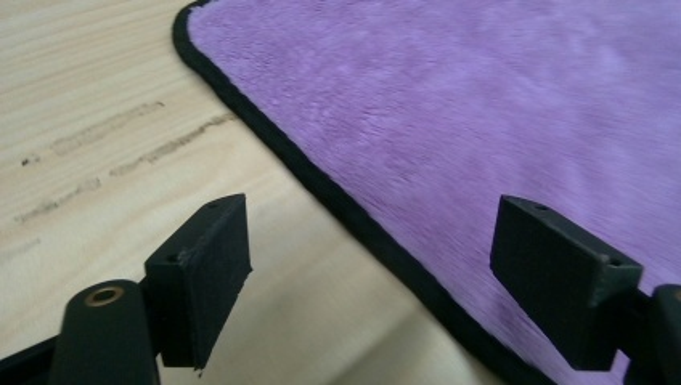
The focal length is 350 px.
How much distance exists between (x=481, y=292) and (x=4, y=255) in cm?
16.8

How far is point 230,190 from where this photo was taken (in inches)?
5.44

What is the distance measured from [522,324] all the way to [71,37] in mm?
237

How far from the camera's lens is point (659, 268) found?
137mm

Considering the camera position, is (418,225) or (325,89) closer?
(418,225)

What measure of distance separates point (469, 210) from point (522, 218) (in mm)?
59

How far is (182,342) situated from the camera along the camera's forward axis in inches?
2.55

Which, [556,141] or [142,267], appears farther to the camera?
[556,141]

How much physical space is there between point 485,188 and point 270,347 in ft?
0.348

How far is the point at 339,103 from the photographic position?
6.50 inches

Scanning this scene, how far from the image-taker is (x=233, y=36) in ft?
0.592

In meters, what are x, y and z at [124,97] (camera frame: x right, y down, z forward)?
(-0.097, -0.043, 0.156)

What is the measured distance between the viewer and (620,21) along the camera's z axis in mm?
211

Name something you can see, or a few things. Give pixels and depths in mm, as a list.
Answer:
- black hem (354, 217): 137 mm

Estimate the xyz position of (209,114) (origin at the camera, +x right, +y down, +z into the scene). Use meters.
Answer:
(-0.058, -0.035, 0.155)

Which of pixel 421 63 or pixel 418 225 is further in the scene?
pixel 421 63

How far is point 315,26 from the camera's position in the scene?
0.621 feet

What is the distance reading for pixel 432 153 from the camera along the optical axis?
156 millimetres
